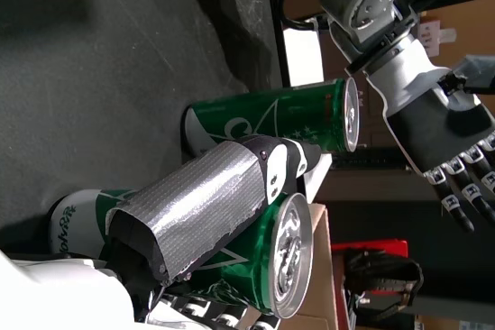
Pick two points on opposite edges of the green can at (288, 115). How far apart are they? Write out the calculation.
Physical span ≈ 13.3 cm
Edge pixels: (183, 119), (358, 114)
Apparent span = sqrt((358 - 183)^2 + (119 - 114)^2) = 175 px
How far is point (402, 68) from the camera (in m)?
0.361
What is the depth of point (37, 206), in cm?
18.6
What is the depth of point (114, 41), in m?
0.228
